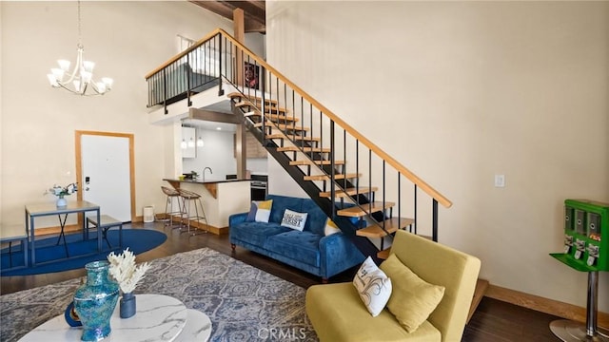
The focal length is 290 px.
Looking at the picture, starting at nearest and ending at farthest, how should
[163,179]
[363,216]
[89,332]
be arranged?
[89,332]
[363,216]
[163,179]

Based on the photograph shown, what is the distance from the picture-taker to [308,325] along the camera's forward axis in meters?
2.38

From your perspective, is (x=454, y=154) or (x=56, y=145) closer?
(x=454, y=154)

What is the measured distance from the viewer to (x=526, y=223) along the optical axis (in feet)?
9.01

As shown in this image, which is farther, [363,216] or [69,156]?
[69,156]

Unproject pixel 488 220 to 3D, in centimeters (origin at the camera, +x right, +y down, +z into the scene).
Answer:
(186, 50, 294)

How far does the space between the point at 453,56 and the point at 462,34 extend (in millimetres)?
223

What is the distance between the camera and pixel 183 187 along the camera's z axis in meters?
6.49

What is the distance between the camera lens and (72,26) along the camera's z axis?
582 cm

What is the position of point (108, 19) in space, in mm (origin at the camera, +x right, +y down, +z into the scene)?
(-4222, -3261, 6258)

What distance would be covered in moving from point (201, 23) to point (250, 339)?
8.20m

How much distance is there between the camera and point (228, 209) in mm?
5570

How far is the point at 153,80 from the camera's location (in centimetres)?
675

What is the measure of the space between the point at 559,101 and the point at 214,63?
6069mm

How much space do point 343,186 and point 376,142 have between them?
2.35 ft

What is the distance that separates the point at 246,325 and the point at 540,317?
2.53 meters

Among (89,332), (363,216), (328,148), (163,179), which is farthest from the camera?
(163,179)

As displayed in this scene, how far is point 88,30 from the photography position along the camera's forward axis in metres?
6.00

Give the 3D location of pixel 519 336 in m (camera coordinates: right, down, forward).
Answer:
(1.66, 1.29, 2.26)

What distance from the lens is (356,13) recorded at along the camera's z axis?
396 cm

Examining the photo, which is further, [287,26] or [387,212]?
[287,26]

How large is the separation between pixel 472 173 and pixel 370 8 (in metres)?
2.46

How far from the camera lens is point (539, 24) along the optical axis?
2.64m
